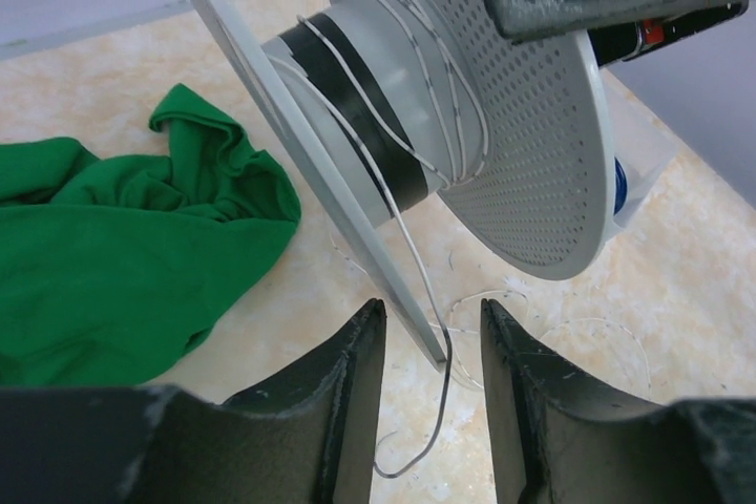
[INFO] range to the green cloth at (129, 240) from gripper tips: 0.220 m
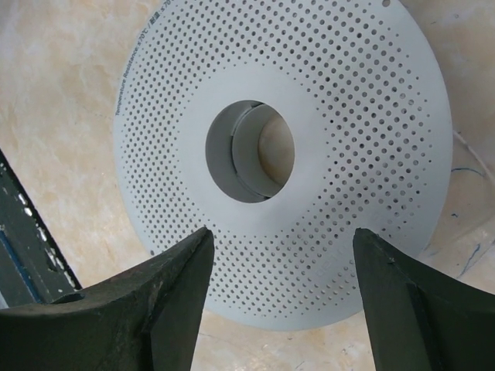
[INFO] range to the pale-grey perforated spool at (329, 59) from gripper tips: 0.082 m
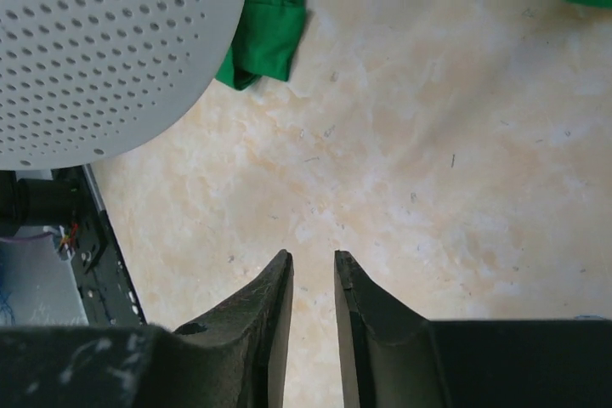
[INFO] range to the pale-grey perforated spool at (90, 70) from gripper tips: 0.097 m
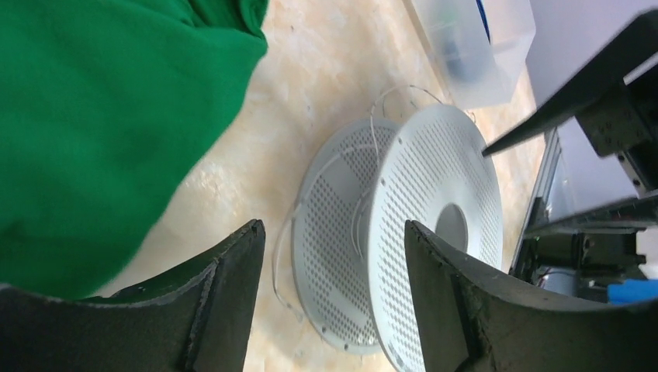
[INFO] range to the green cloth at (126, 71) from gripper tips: 0.100 m
